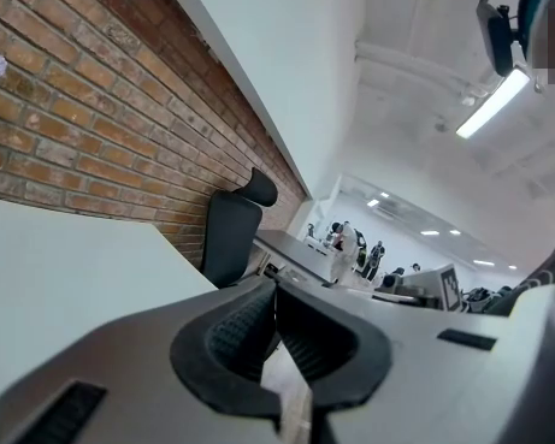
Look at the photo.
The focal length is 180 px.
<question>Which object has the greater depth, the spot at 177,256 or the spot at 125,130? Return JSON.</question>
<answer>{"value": "spot at 177,256"}</answer>
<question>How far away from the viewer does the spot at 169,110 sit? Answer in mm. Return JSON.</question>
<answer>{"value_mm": 505}</answer>
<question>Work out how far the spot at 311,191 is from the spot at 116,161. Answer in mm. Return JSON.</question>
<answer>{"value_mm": 2451}</answer>
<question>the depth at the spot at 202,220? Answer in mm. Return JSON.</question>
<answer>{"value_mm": 1034}</answer>
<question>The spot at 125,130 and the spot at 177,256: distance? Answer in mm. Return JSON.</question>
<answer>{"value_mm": 460}</answer>
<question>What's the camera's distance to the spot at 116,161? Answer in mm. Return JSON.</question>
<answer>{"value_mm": 449}</answer>
